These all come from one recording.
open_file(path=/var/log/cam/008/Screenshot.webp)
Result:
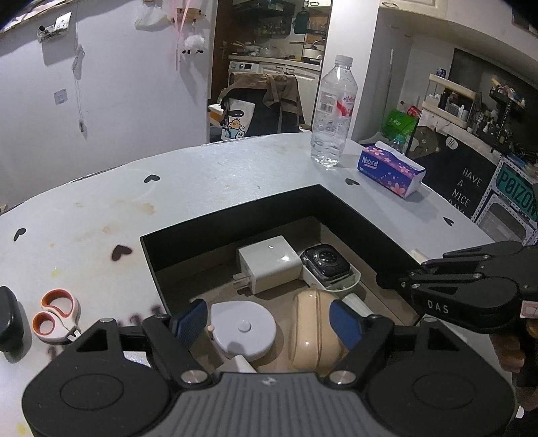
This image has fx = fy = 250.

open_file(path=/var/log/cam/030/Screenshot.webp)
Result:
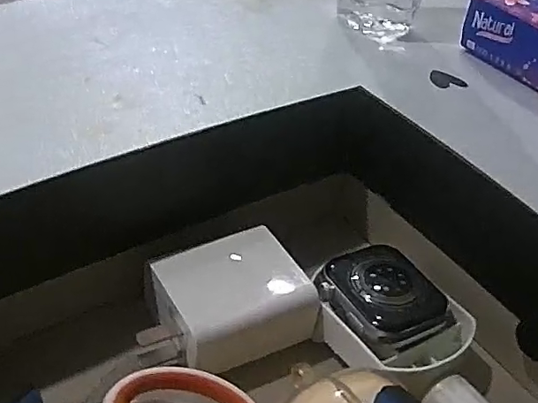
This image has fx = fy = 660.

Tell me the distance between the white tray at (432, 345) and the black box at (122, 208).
4.8 inches.
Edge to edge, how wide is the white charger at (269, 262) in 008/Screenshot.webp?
2.5 inches.
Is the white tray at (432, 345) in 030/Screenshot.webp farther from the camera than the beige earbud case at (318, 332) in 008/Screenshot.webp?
Yep.
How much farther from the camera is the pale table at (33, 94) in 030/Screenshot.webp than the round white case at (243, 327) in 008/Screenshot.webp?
7.4 inches.
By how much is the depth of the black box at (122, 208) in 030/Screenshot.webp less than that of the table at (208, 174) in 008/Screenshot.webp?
6.4 inches.
